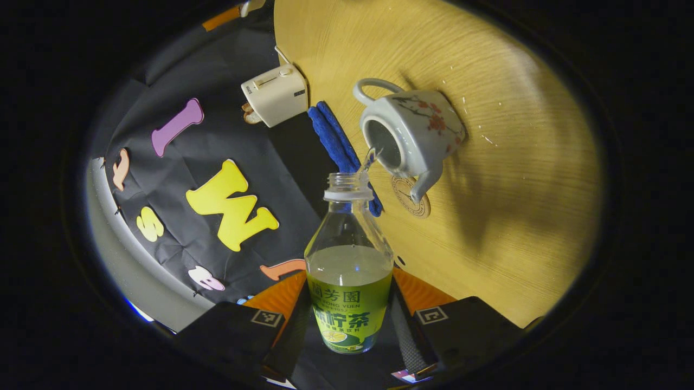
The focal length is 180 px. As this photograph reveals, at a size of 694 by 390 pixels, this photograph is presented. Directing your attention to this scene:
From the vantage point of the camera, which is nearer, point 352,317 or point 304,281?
point 352,317

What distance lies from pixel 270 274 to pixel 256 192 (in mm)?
416

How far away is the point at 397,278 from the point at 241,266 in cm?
76.8

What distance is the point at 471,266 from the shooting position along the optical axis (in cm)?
18.4

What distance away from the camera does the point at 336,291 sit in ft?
0.289

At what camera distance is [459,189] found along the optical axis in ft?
0.487

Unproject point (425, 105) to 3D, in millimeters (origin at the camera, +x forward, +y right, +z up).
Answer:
(82, 46, 63)

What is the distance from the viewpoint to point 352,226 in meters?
0.098

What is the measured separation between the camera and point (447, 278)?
0.932 feet

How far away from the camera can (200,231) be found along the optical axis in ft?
1.742

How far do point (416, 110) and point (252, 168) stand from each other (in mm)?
597

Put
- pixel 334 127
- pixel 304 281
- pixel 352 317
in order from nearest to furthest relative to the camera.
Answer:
pixel 352 317
pixel 304 281
pixel 334 127

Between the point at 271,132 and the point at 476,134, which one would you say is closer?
the point at 476,134

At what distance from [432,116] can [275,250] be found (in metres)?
0.704

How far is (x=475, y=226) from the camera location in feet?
0.486

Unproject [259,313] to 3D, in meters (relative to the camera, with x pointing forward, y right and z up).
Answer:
(0.060, -0.044, -0.065)

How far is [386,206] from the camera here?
0.414 m

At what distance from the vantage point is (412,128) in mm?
80

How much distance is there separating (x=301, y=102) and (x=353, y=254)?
481 millimetres

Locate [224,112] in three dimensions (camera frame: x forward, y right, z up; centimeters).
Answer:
(45.6, -46.7, 37.4)

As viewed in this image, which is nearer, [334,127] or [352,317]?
[352,317]

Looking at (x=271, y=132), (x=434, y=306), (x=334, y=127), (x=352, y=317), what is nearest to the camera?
(x=434, y=306)

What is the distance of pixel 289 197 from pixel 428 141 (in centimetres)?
56.6
